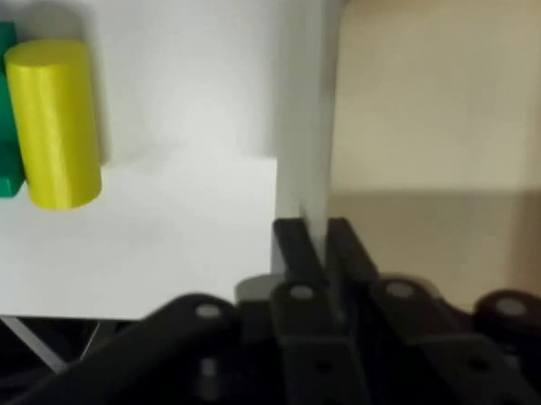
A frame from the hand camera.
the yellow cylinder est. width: 28 millimeters.
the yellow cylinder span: 63 millimeters.
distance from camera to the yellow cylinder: 229 millimeters.
